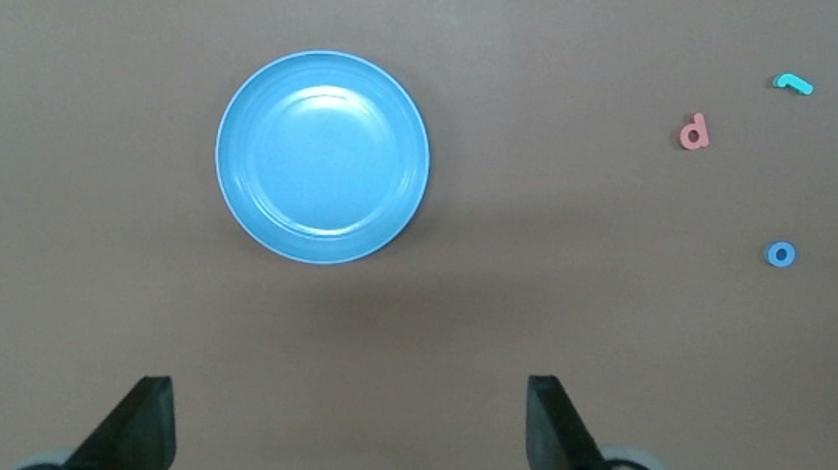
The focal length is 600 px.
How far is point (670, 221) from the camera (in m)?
0.573
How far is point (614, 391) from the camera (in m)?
0.593
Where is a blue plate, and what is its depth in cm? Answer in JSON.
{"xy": [320, 139], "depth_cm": 56.9}
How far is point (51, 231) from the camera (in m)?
0.593
